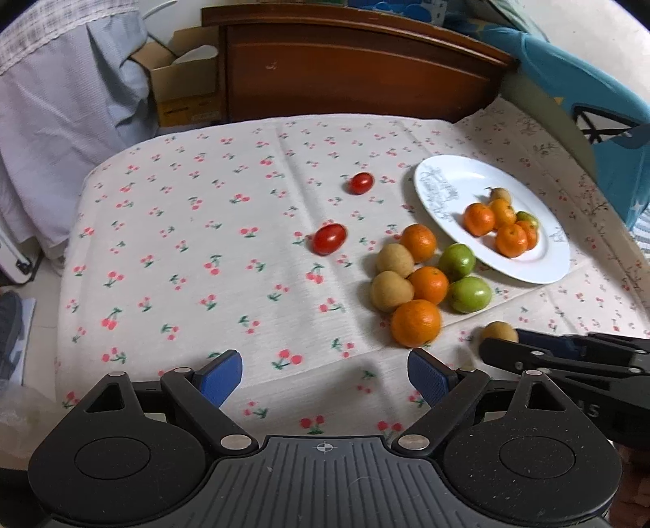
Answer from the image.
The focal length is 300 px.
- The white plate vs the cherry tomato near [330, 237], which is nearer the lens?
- the cherry tomato
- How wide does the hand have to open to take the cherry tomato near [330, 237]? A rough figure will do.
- 2 cm
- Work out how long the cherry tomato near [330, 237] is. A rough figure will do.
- 3 cm
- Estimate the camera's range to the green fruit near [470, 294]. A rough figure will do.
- 21 cm
